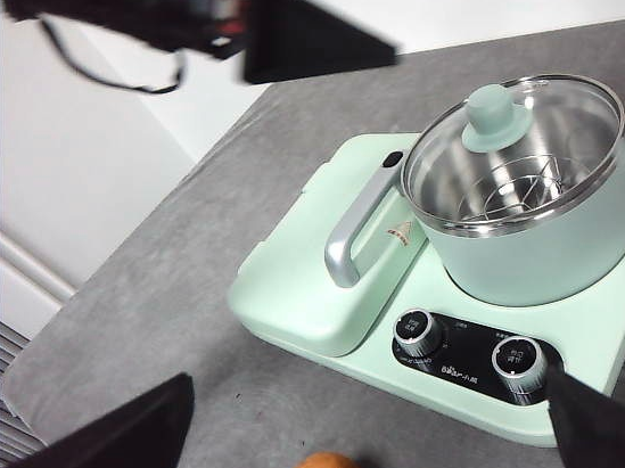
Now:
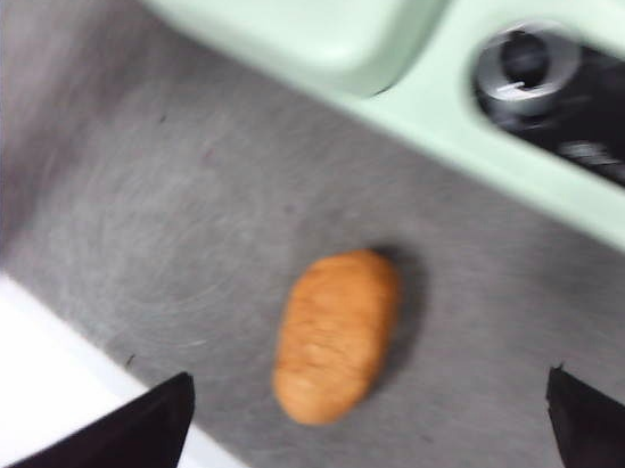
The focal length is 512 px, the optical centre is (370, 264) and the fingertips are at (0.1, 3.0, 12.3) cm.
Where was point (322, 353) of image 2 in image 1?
out of view
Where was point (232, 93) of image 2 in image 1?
[281, 375]
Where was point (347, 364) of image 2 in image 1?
out of view
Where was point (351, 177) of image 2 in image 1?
[343, 416]
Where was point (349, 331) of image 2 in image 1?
out of view
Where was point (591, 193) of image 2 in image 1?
[455, 392]
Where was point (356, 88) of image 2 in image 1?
[332, 351]
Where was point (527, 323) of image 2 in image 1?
out of view
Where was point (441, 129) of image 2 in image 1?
[380, 370]
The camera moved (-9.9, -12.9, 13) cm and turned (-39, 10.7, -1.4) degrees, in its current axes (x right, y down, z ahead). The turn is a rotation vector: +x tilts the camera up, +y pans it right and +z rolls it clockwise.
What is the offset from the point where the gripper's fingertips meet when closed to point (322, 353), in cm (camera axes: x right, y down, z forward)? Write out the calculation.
Same point in image 1: out of view, so can't triangulate
Estimated depth ≈ 24.5 cm
Right of the camera = (x − centre x) × depth ÷ focal length = (322 − 370) × 24.5 ÷ 512 = -2.3 cm
Down from the camera = (y − centre y) × depth ÷ focal length = (353 − 264) × 24.5 ÷ 512 = 4.3 cm
From the fingertips = (right, down, depth) − fingertips = (-2.3, 4.3, 24.5) − (0.1, 3.0, 12.3) = (-2.4, 1.3, 12.2) cm
Between the fingers? no
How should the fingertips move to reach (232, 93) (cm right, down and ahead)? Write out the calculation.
Same point in image 1: (281, 375)
Lens distortion: small
Without the rotation = (281, 375) rotated by (39, -10.7, 1.4) degrees = (161, -4)
Shift in y = -4 − 93 = -97 px
Pixels from centre = -4 − 264 = -268 px
Depth = (focal length × move down − pixels from centre × move ahead) ÷ shift = (512 × (-12.9) − (-268) × 13) ÷ (-97) = (-6604.8 − (-3484)) ÷ (-97) = -3120.8 ÷ (-97) = 32.2 cm
Right of the camera = (x − centre x) × depth ÷ focal length = (232 − 370) × 32.2 ÷ 512 = -8.7 cm
Down from the camera = (y − centre y) × depth ÷ focal length = (93 − 264) × 32.2 ÷ 512 = -10.8 cm
From the fingertips = (right, down, depth) − fingertips = (-8.7, -10.8, 32.2) − (0.1, 3.0, 12.3) = (-8.8, -13.8, 19.9) cm
Between the fingers? no
